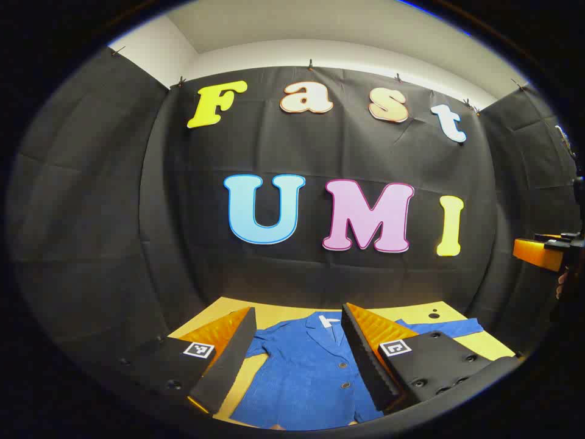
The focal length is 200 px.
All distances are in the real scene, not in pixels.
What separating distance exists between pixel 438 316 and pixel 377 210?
25.37 inches

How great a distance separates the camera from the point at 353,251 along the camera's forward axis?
2.451ft

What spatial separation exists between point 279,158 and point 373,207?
0.437m

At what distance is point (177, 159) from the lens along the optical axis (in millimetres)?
811

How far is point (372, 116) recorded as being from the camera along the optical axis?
701 mm

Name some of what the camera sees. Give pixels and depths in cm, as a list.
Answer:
- yellow wooden tabletop [283, 314]: 75.3 cm
- blue shirt [305, 371]: 36.4 cm

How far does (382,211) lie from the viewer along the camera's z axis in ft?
2.315

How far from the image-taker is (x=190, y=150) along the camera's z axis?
0.799 meters

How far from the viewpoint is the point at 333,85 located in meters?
0.709

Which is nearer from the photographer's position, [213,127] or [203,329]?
[203,329]

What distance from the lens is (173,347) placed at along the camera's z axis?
62mm

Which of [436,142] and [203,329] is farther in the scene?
[436,142]

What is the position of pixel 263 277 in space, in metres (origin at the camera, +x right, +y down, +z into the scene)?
(-0.128, 0.286, 0.814)

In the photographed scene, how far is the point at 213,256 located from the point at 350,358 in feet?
2.421

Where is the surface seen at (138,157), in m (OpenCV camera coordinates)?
(-0.784, -0.363, 0.713)

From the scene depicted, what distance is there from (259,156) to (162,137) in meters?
0.603

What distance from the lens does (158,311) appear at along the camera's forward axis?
0.736 meters
